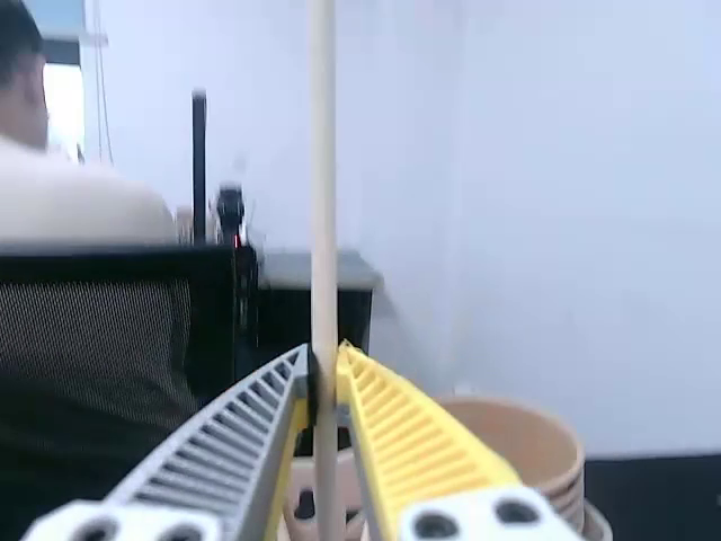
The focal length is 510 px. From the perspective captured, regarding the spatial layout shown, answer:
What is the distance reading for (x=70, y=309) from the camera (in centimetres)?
46.4

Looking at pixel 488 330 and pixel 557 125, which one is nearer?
pixel 557 125

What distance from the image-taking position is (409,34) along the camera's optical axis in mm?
1750

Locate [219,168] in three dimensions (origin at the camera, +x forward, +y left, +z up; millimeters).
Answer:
(1910, 482, 355)

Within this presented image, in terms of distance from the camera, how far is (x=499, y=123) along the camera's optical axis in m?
1.488

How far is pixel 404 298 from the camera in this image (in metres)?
1.900

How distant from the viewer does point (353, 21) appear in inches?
70.24

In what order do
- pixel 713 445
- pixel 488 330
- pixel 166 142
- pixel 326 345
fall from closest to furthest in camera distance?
pixel 326 345
pixel 713 445
pixel 488 330
pixel 166 142

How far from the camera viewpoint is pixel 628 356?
1045 millimetres

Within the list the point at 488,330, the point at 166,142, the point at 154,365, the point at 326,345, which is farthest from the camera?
the point at 166,142

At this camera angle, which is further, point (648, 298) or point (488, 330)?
point (488, 330)

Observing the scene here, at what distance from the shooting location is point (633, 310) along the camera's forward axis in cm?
103.1

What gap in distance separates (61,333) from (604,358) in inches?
41.03

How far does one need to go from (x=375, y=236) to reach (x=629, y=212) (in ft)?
3.234

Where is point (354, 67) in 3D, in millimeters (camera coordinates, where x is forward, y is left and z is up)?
(1814, -20, 695)

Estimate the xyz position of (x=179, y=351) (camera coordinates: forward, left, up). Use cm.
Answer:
(52.0, 17.1, -8.8)

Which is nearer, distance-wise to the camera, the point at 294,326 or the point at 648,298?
the point at 648,298

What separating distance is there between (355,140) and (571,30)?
2.747 feet

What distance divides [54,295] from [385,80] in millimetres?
1550

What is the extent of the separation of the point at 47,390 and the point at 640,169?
3.463 ft

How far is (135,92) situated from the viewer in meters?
1.841

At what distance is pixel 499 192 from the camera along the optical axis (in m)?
1.493

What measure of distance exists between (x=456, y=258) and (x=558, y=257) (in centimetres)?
50.9
